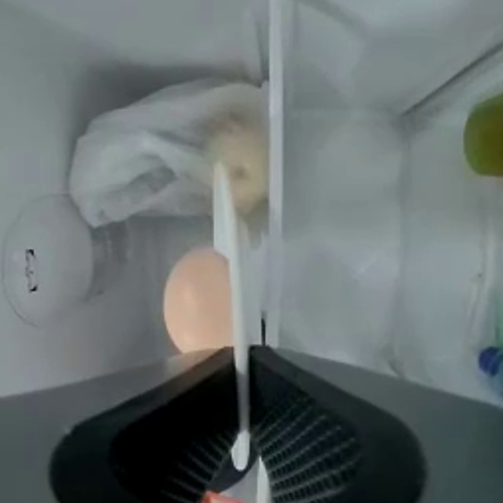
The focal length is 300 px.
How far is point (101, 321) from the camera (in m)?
0.337
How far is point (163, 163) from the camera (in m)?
0.276
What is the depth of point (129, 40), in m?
0.231
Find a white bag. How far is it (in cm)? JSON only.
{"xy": [147, 157], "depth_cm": 26.8}
